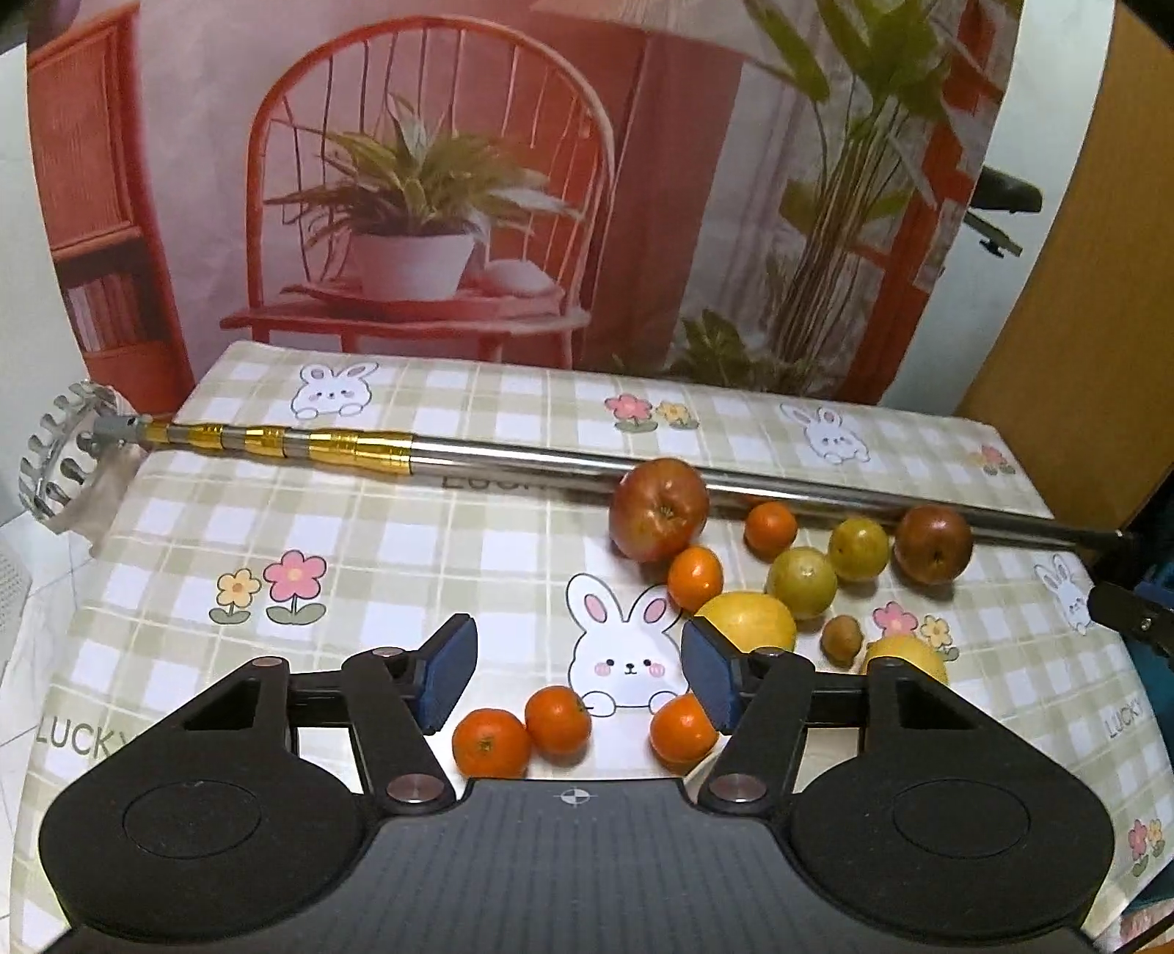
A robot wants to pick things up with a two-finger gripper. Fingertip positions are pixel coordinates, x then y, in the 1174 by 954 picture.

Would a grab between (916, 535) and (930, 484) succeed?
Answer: No

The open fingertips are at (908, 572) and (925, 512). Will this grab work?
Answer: Yes

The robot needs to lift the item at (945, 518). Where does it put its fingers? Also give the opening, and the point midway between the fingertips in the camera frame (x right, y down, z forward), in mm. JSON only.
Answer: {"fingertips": [[890, 520], [968, 578]], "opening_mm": 83, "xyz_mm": [276, 42, 359]}

